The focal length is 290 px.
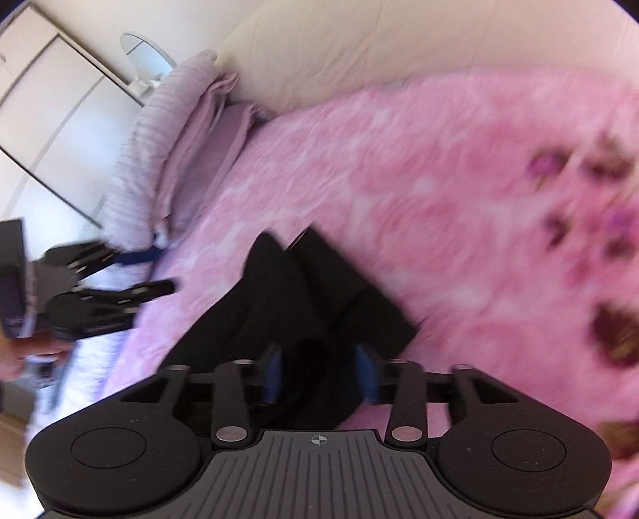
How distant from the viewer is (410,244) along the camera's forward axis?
10.29 inches

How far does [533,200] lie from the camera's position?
191 mm

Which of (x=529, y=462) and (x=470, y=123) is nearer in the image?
(x=529, y=462)

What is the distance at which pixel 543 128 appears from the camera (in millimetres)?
207

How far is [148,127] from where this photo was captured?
55.5cm

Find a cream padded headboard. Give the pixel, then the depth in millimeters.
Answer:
(328, 48), 419 millimeters

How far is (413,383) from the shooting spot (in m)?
0.080

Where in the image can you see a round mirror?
(143, 48)

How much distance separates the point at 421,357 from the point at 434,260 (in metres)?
0.083

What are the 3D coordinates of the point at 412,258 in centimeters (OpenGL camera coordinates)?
(8.9, 1.4, -25.3)

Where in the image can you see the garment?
(320, 280)

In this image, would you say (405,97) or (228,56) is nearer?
(405,97)

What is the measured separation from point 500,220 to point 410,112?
0.237 m

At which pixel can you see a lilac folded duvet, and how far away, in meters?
[160, 139], 0.576 meters

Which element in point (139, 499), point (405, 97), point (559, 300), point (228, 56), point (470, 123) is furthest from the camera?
point (228, 56)

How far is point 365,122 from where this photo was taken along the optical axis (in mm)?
417

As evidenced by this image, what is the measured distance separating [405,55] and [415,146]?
0.182 m

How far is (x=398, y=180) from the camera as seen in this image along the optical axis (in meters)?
0.316

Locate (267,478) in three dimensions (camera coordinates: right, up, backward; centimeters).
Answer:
(-0.8, -3.6, -4.3)

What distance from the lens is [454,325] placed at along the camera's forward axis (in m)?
0.194

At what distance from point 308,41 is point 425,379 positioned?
1.897 feet
